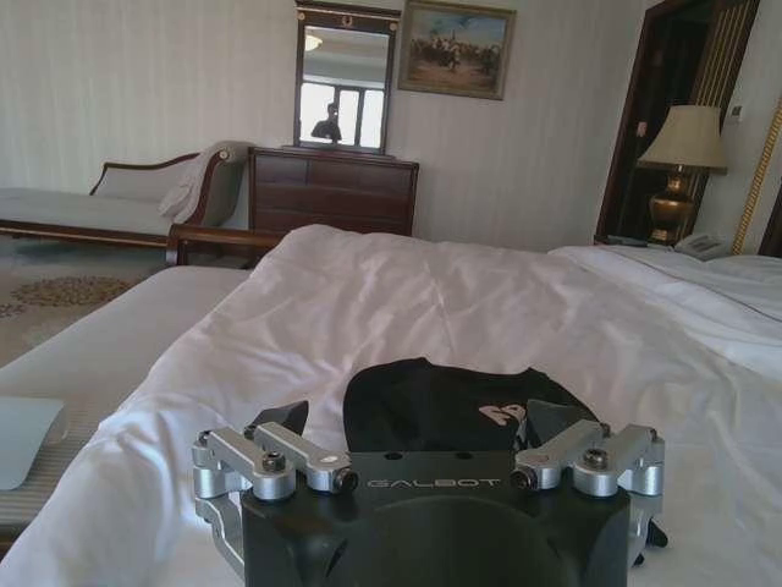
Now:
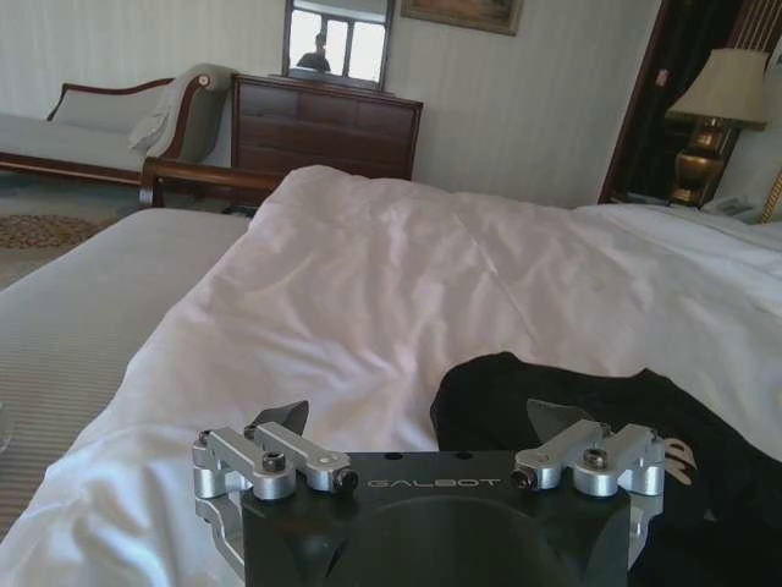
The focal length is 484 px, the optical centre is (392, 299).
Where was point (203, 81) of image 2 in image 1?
[223, 155]
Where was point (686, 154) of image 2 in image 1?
[658, 198]
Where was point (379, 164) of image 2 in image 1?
[382, 219]
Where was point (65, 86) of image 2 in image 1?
[106, 164]
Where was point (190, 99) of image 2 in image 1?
[211, 171]
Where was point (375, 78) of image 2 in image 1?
[377, 144]
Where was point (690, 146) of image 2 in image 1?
[666, 189]
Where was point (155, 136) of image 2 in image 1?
[182, 204]
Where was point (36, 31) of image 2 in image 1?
[84, 121]
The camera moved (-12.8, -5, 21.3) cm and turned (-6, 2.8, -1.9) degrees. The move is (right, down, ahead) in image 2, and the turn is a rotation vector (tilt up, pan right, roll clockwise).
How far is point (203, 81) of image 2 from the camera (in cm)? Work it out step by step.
In image 1: (223, 155)
Lens distortion: small
With the camera's turn undone = (223, 155) rotated by (6, -2.8, 1.9) degrees = (195, 88)
Disparity in x = 195 - 203 = -8 px, too small to triangulate
Depth ~ 258.9 cm
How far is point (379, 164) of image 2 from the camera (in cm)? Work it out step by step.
In image 1: (382, 219)
Lens distortion: small
With the camera's turn undone = (382, 219) rotated by (6, -2.8, 1.9) degrees = (361, 165)
Disparity in x = 361 - 379 = -18 px
Pixels from centre = 361 - 392 = -31 px
Depth = (focal length * move right - pixels from centre * move ahead) / disparity = (484 * (-12.8) - (-31) * 21.3) / (-18) = (-6195.2 - (-660.3)) / (-18) = -5534.9 / (-18) = 307.5 cm
